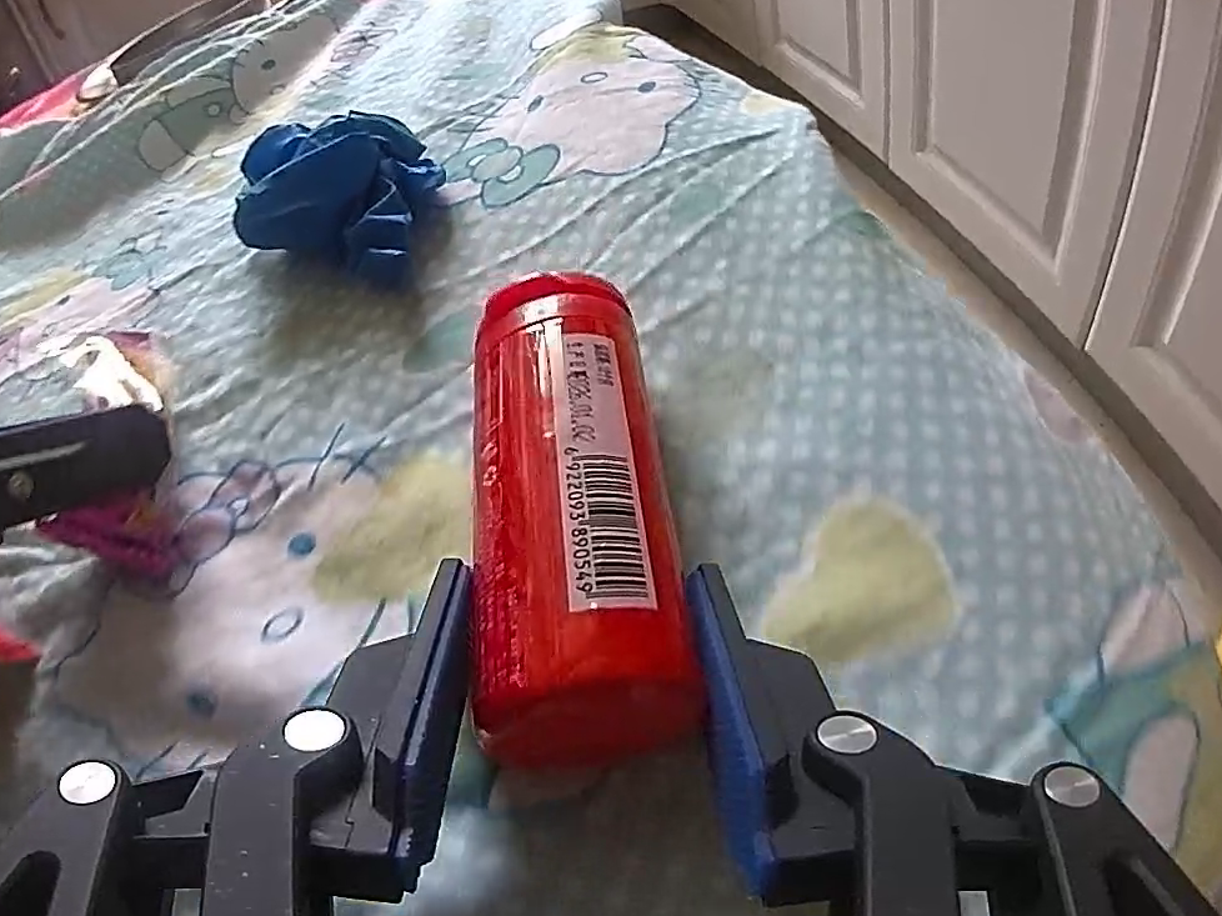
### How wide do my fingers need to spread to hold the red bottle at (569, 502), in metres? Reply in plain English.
A grasp on the red bottle at (569, 502) requires a jaw opening of about 0.030 m.

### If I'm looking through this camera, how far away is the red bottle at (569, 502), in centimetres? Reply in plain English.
Measured from the camera, the red bottle at (569, 502) is 11.0 cm away.

